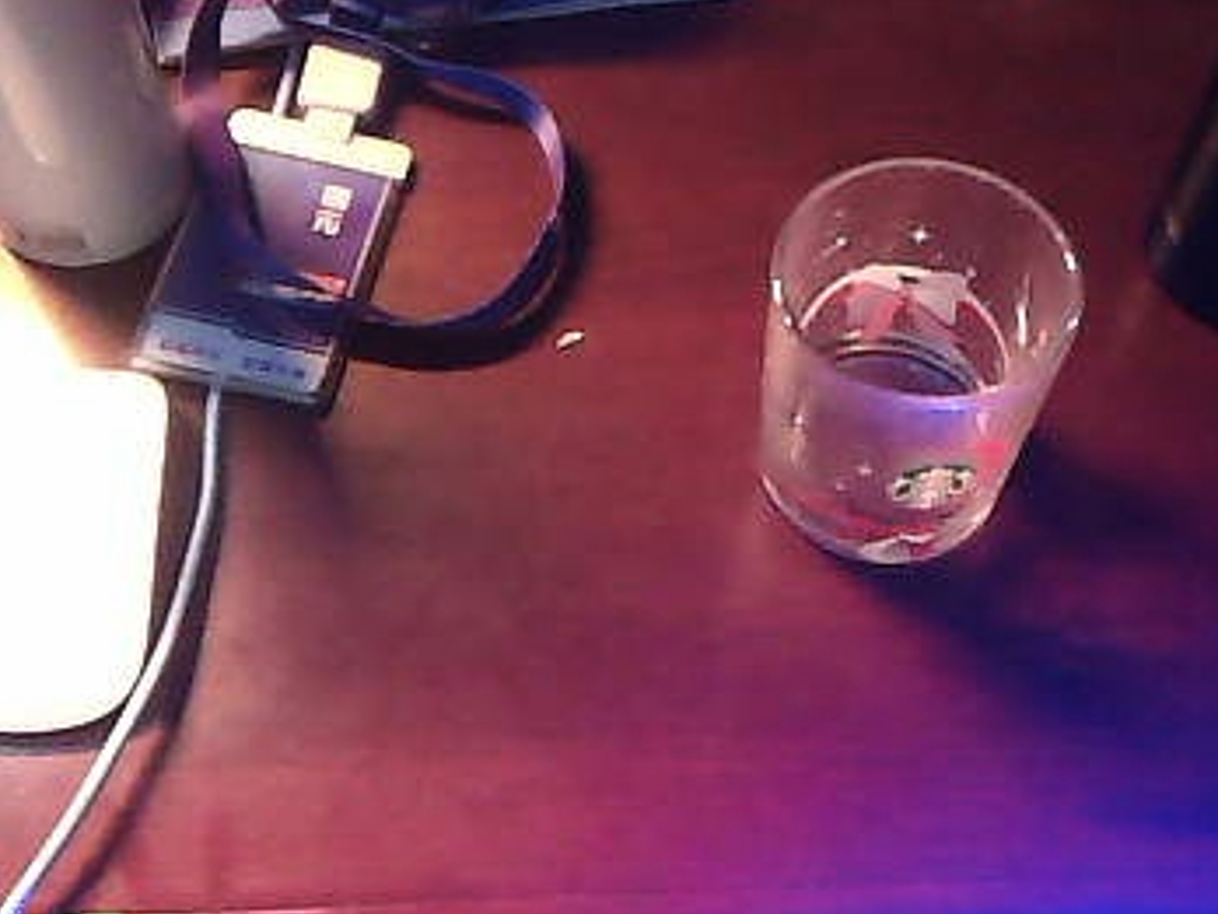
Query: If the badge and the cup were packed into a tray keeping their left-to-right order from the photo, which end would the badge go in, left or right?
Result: Left
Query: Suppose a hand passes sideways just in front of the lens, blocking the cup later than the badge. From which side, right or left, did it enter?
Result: Left
